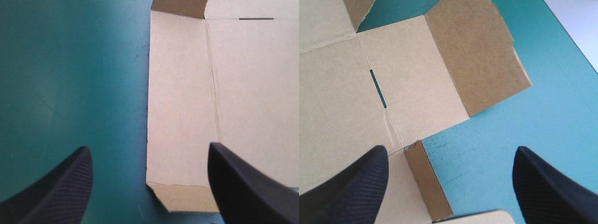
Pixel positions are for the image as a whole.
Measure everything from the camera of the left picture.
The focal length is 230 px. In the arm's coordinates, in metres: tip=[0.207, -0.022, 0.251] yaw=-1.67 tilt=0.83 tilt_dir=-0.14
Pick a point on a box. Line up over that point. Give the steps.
Box: at (210, 93)
Where the gripper would land: (144, 193)
Offset right in the image ~ 0.101 m
Offset up in the image ~ 0.137 m
Image right, in the arm's axes = (cos(yaw), sin(yaw)) = (cos(-1.67), sin(-1.67)) = (-0.099, -0.995)
Image up, in the arm's axes = (-sin(yaw), cos(yaw)) = (0.995, -0.099)
Move = offset right * image right + offset up * image up = 0.101 * (-0.099, -0.995) + 0.137 * (0.995, -0.099) = (0.126, -0.114) m
Goal = tip + move = (0.207, -0.022) + (0.126, -0.114) = (0.333, -0.136) m
Length of the move = sqrt(0.126**2 + (-0.114)**2) = 0.170 m
Already lined up (within 0.02 m)? 0.170 >= 0.02, so no
